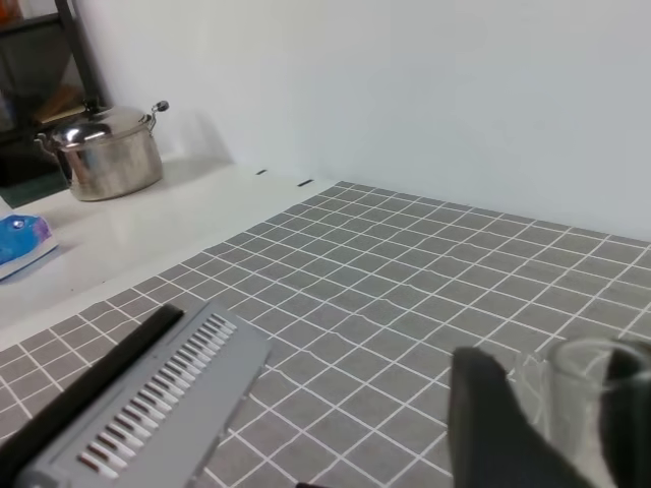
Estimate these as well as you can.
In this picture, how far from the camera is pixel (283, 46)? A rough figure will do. About 1.01 metres
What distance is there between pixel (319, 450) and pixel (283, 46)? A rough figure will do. About 0.72 metres
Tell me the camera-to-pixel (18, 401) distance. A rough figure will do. About 0.63 metres
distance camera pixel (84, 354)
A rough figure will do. About 0.69 metres
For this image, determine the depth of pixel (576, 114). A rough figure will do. About 0.69 metres
